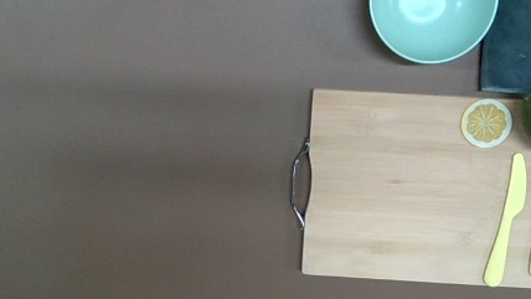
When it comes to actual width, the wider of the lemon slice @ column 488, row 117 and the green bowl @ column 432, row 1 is the green bowl.
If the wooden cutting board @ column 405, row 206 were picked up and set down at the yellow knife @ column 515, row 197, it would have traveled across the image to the right.
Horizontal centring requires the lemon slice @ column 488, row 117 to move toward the left.
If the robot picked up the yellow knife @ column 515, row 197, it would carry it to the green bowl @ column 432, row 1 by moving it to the left in the frame.
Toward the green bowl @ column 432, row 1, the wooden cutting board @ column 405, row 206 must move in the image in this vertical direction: up.
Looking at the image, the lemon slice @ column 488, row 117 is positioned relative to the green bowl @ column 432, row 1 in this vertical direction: down.
